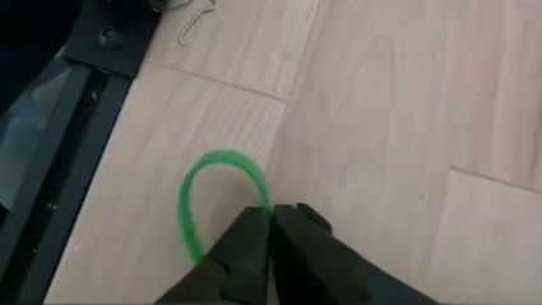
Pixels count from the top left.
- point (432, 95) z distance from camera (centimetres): 11.8
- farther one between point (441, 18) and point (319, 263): point (441, 18)
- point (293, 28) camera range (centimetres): 11.9
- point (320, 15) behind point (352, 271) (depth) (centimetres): 5.0
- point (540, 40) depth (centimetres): 12.1
